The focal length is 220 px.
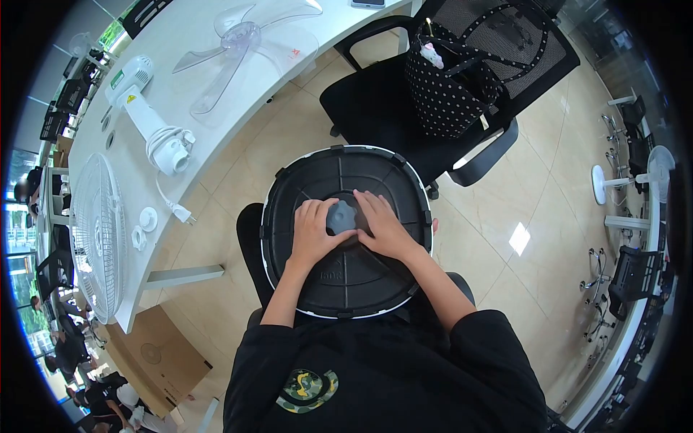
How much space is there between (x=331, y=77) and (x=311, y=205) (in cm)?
110.3

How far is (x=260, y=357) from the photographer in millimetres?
305

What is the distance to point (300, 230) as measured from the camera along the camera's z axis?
449mm

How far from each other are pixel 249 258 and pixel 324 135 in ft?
2.673

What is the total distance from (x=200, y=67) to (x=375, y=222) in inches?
21.27

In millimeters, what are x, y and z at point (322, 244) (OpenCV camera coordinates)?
(-47, 48, 446)

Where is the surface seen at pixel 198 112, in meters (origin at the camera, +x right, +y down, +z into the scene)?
(-0.299, -0.221, 0.337)

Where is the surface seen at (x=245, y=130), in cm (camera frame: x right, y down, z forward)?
(-59.2, -53.1, 112.5)

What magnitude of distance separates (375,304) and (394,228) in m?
0.166

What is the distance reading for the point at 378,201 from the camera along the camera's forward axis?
47.4 centimetres

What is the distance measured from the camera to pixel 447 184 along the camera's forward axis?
1.118 metres

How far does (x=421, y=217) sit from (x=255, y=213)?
0.417 m

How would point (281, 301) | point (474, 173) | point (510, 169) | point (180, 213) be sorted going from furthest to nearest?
point (510, 169), point (474, 173), point (281, 301), point (180, 213)

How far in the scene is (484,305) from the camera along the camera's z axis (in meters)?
1.136

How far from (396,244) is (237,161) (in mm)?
1084

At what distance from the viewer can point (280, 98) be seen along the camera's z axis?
44.40 inches

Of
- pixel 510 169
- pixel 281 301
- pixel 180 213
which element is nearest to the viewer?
pixel 180 213

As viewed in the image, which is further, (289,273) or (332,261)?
(332,261)

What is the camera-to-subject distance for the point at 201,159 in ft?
1.100

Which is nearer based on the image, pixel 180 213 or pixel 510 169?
pixel 180 213

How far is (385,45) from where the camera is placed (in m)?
1.023

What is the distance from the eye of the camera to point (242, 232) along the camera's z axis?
56.8 centimetres

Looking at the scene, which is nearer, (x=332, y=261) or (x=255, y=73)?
(x=255, y=73)
